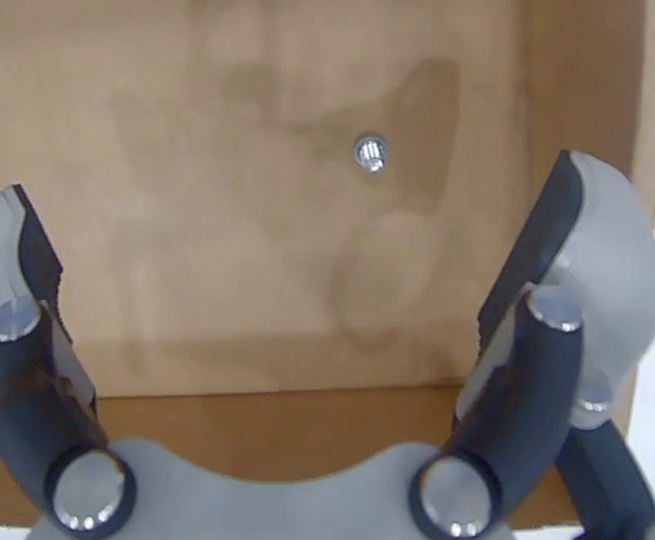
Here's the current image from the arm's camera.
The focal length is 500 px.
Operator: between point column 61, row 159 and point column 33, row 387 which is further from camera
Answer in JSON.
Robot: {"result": "point column 61, row 159"}
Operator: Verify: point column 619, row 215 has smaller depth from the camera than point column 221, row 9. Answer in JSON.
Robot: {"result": true}
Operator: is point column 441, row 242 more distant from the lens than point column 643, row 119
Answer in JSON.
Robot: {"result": true}
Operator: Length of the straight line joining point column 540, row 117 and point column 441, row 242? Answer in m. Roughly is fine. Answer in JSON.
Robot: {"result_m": 0.06}
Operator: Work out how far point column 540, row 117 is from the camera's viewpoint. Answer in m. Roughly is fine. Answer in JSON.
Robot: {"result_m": 0.17}
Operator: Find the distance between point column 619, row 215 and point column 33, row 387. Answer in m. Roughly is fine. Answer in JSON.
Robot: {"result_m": 0.10}
